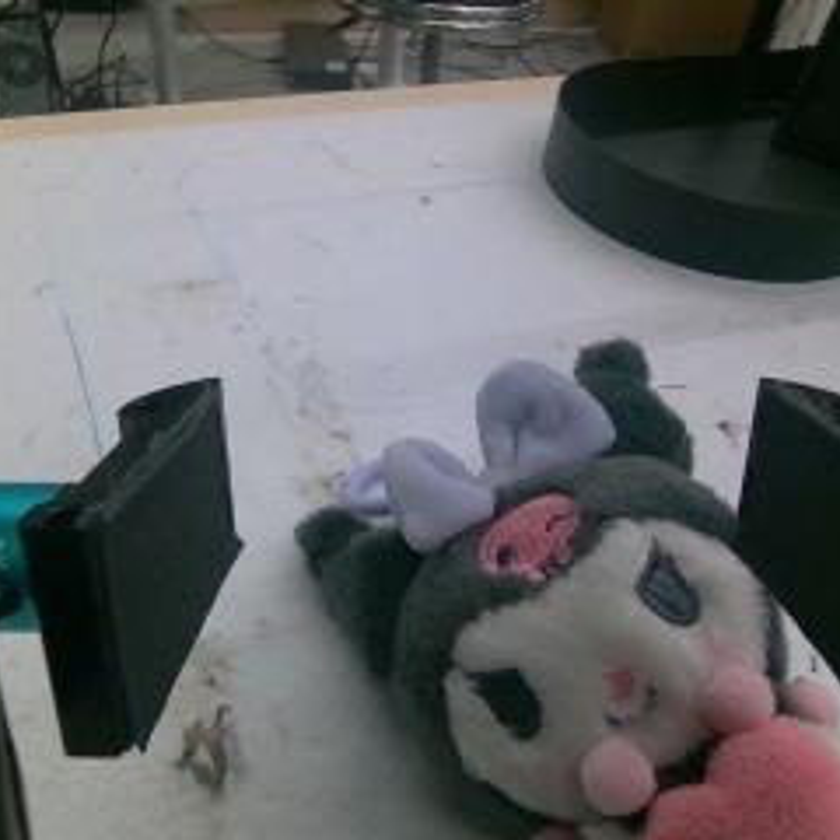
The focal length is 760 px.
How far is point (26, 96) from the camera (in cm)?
138.4
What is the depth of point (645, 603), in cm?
11.8
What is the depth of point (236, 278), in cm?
26.2
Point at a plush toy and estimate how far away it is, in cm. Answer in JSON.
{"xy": [551, 603], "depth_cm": 12.0}
